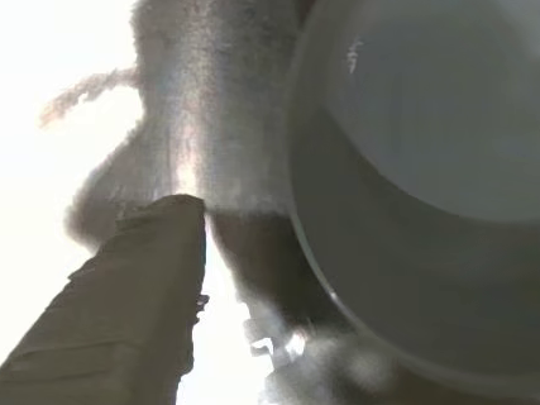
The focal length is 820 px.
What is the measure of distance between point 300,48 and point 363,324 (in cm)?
7.8

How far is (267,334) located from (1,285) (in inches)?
2.89

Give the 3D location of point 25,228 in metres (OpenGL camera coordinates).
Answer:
(-0.064, -0.008, -0.228)

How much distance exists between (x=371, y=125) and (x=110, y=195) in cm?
7.3

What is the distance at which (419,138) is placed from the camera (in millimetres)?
231

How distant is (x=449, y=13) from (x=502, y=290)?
0.082m

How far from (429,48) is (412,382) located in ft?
0.325

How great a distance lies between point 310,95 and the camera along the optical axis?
0.742 ft

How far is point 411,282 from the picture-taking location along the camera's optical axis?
235mm

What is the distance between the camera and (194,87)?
0.728ft

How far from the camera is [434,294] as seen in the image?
236 millimetres

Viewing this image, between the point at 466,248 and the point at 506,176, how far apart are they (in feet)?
0.080

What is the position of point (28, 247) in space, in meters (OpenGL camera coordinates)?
(-0.064, -0.013, -0.229)

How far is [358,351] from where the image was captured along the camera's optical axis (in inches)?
9.54

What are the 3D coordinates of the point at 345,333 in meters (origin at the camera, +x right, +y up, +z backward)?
(0.023, -0.039, -0.241)

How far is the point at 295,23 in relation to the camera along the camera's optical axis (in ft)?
0.723

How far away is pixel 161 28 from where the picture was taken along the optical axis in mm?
218

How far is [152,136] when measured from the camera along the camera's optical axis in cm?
22.5
